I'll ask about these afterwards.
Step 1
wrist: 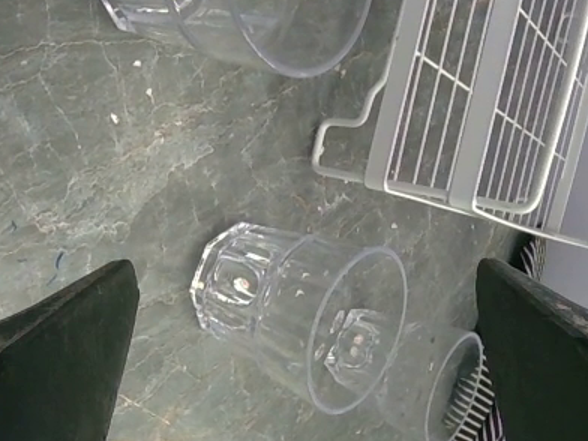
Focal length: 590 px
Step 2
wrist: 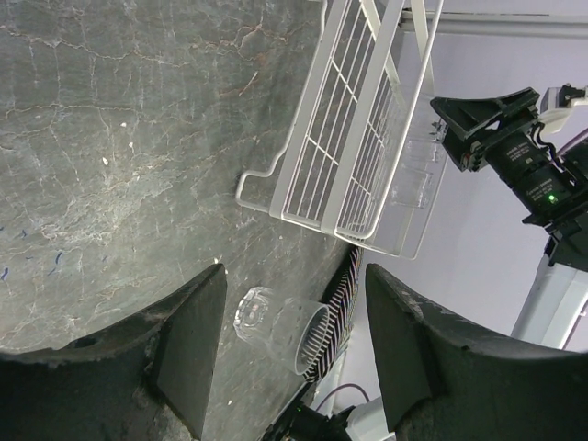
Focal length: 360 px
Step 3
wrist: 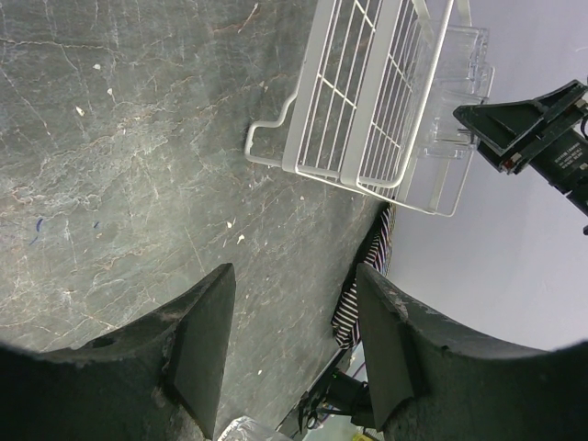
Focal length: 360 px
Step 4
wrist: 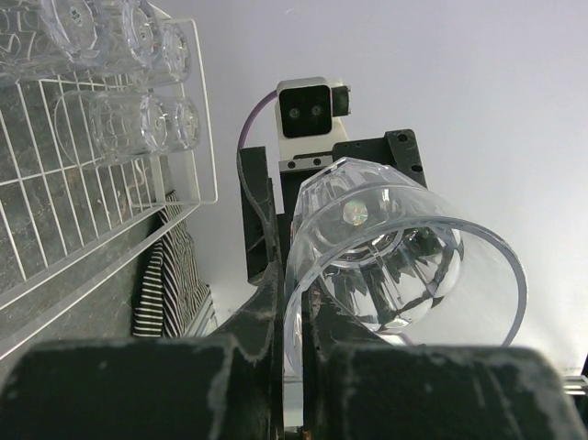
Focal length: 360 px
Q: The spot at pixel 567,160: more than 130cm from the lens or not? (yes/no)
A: no
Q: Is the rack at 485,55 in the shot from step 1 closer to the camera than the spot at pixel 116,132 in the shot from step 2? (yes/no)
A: no
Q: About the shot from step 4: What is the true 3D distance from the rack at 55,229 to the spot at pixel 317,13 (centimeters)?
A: 53.8
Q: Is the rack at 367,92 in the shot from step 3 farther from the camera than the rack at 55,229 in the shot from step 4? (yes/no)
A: no
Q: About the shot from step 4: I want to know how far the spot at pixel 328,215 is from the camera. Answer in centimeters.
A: 13.8
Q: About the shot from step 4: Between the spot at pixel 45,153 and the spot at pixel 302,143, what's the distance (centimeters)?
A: 29.8
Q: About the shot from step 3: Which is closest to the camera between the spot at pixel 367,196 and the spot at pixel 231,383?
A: spot at pixel 231,383
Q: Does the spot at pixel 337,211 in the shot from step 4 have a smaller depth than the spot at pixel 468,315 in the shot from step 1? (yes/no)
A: yes
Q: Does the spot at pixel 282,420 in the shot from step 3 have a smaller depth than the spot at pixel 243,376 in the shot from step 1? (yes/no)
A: no
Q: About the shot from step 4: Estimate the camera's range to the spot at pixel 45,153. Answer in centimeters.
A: 39.0
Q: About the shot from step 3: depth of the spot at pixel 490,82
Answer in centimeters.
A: 56.2
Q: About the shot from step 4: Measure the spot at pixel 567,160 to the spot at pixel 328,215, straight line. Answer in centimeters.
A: 76.9
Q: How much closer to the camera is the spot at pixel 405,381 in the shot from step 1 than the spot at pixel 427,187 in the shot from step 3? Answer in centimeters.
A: 26.4
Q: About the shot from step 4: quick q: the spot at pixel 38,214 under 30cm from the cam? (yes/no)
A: no
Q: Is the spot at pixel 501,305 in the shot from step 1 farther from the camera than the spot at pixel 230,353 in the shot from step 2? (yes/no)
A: no
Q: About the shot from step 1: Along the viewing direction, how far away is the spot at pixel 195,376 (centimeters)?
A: 33.4
